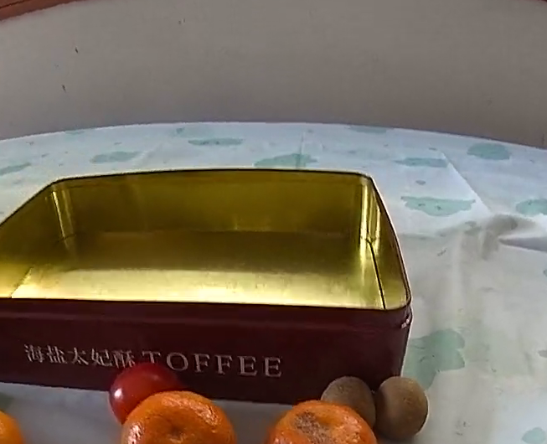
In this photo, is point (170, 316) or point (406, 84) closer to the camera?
point (170, 316)

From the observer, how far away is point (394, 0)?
2.343ft

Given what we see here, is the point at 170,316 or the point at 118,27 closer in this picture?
the point at 170,316

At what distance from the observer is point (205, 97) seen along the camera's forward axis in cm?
82.3

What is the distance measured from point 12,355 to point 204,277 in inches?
5.37

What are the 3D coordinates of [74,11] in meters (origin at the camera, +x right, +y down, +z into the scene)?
(-0.310, -0.383, 0.796)

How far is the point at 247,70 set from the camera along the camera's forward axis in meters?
0.795

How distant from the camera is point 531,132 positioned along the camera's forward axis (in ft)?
2.425

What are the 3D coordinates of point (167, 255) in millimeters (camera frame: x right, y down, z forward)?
(-74, 23, 354)

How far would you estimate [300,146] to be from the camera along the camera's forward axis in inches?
23.98

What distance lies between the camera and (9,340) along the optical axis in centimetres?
21.9

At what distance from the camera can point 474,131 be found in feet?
2.491

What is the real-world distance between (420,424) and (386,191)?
0.304 metres

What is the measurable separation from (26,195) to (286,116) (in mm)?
438

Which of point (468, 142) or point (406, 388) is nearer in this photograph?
point (406, 388)

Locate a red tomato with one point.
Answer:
[142, 384]

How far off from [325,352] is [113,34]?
2.479 feet

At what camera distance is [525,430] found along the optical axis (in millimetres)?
199
